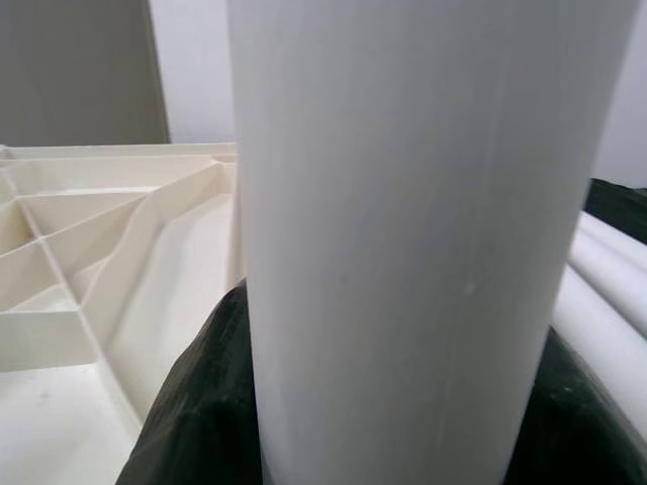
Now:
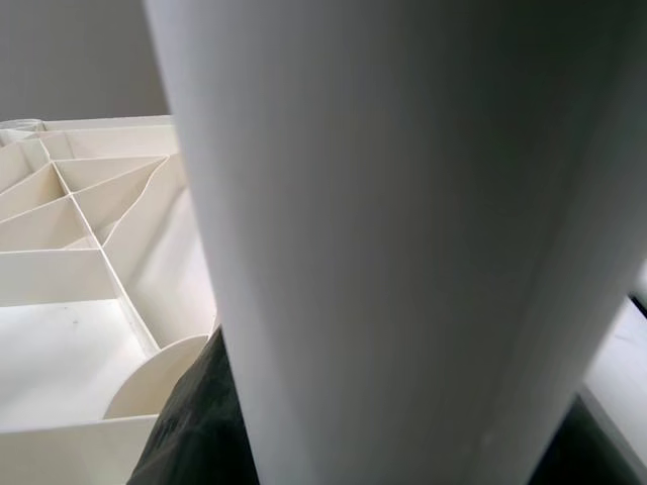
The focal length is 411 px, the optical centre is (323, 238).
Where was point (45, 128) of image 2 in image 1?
[11, 156]
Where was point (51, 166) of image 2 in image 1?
[15, 203]
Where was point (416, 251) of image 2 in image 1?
out of view
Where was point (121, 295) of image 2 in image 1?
[99, 360]
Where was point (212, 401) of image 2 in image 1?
on the gripper
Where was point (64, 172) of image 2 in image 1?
[33, 211]
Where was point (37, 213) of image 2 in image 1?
[2, 262]
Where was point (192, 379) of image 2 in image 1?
on the gripper
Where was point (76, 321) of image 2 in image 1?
[44, 395]
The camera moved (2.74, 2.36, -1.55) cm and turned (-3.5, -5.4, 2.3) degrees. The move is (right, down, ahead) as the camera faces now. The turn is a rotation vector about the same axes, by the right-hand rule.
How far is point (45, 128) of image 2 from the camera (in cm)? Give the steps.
In image 1: (11, 156)
Lens distortion: small
Corrected for the turn = (11, 156) rotated by (3.5, 5.4, -2.3) degrees = (61, 147)
Shift in y = 147 - 128 = 19 px
Pixels from centre = 147 - 238 = -91 px
Depth = (focal length · move down - pixels from centre · move ahead) / shift = (411 · 2.36 - (-91) · (-1.55)) / 19 = (969.96 - 141.05) / 19 = 828.91 / 19 = 43.6 cm
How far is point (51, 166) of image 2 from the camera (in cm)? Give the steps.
In image 1: (15, 203)
Lens distortion: small
Corrected for the turn = (15, 203) rotated by (3.5, 5.4, -2.3) degrees = (69, 192)
Shift in y = 192 - 166 = 26 px
Pixels from centre = 192 - 238 = -46 px
Depth = (focal length · move down - pixels from centre · move ahead) / shift = (411 · 2.36 - (-46) · (-1.55)) / 26 = (969.96 - 71.3) / 26 = 898.66 / 26 = 34.6 cm
